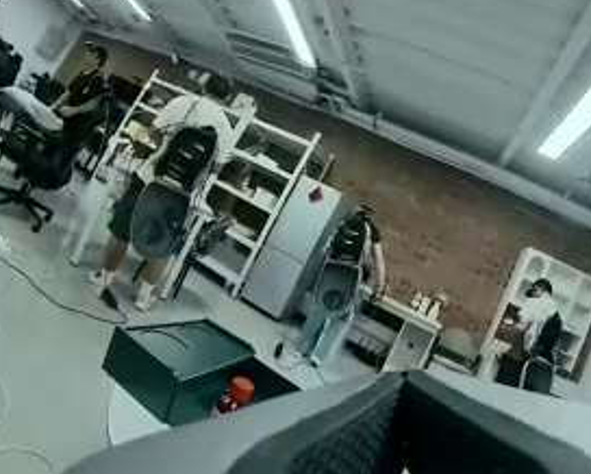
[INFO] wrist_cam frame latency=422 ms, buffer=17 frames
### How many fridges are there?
One

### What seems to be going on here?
Several people wearing backpack-like gear are working at tables and shelves in a workshop-like room.

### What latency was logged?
422 ms

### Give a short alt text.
A tilted view of a room with a brick wall, white shelves, a fridge and people wearing dark backpacks.

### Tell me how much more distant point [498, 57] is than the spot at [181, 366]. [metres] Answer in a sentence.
With the spot at [181, 366] set to zero depth, point [498, 57] sits at 1.52 metres.

